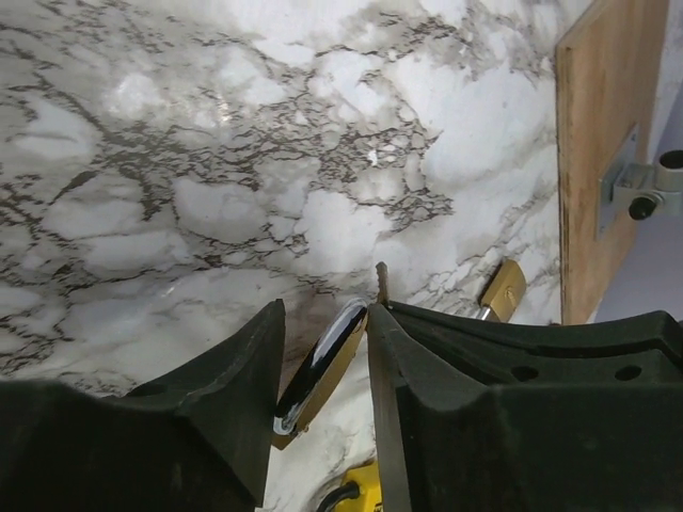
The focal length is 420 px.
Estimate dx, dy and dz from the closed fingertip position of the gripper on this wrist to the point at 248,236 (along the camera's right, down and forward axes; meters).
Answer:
(-0.033, -0.029, 0.020)

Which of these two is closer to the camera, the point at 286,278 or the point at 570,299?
the point at 286,278

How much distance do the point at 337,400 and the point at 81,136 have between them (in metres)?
0.19

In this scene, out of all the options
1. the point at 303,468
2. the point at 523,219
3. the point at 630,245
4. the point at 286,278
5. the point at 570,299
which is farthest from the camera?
the point at 630,245

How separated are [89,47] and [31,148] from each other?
32 millimetres

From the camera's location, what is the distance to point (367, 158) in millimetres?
204

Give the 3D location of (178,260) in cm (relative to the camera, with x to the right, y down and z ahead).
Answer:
(-6.0, 0.0, 15.2)

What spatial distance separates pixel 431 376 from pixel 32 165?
11.8cm

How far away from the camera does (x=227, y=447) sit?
7.4cm

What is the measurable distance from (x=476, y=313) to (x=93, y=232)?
296 millimetres

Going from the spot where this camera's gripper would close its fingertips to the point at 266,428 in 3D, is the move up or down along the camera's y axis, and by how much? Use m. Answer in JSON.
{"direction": "down", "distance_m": 0.027}

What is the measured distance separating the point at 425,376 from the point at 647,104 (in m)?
0.55

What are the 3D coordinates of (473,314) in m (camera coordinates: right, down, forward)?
(0.107, 0.044, 0.347)

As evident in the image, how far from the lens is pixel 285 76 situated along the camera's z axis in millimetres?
159

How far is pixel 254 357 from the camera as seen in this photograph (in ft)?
0.32

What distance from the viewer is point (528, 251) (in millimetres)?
393

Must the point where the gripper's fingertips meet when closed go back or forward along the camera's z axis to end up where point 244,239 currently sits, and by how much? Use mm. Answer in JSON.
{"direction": "forward", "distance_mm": 20}

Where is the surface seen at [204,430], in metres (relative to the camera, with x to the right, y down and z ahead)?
(-0.021, 0.025, 0.061)

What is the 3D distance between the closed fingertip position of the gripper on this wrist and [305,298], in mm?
56

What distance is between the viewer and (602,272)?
1.897 feet

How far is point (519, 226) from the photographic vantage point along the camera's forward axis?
360 mm

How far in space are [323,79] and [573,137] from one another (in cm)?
27.2

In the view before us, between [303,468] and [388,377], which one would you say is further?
[303,468]

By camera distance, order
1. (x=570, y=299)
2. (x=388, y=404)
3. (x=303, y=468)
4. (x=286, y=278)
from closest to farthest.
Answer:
(x=388, y=404), (x=286, y=278), (x=303, y=468), (x=570, y=299)

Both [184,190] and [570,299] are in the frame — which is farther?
[570,299]

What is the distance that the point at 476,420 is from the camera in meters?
0.04

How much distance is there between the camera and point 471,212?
29.3cm
